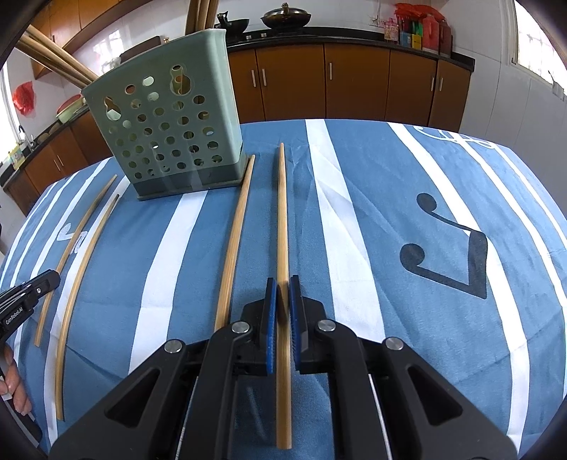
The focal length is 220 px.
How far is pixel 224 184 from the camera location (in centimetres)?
19.9

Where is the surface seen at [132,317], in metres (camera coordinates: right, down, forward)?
(-0.108, 0.063, 0.120)

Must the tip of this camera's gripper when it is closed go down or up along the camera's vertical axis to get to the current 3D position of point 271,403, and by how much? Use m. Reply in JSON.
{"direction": "down", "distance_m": 0.053}

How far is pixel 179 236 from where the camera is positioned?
0.166m

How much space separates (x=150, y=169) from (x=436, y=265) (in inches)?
10.18

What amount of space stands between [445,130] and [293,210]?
71.04 inches

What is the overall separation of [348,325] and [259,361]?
0.218ft

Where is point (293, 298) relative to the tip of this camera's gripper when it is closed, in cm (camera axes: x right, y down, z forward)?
(0.4, -0.4, -2.8)

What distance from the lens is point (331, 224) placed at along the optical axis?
161mm

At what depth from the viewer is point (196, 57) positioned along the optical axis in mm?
106

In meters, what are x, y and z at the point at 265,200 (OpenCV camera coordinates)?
(-0.015, -0.025, 0.183)

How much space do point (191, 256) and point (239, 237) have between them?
3.9 cm

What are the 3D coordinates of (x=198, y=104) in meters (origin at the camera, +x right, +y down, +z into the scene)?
(-0.064, -0.095, 0.138)

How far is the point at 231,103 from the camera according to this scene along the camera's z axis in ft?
0.527

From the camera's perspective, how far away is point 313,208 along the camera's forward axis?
0.570ft

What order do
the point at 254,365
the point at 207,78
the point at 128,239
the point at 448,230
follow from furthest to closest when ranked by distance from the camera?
1. the point at 128,239
2. the point at 448,230
3. the point at 207,78
4. the point at 254,365

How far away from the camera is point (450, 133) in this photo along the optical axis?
0.905 ft

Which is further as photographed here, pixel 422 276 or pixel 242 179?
pixel 242 179

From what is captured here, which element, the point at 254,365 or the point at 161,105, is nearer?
the point at 254,365

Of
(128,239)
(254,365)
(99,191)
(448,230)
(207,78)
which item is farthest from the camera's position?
(99,191)

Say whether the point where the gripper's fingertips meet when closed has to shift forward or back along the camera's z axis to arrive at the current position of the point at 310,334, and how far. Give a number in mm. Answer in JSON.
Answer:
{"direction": "back", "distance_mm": 53}

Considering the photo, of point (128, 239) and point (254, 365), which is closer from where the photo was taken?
point (254, 365)

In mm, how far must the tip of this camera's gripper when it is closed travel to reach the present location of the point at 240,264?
36

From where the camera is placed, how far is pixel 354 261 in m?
0.138

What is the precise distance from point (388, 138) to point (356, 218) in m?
0.164

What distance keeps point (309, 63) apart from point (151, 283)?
1.289m

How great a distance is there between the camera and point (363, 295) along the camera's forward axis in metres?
0.122
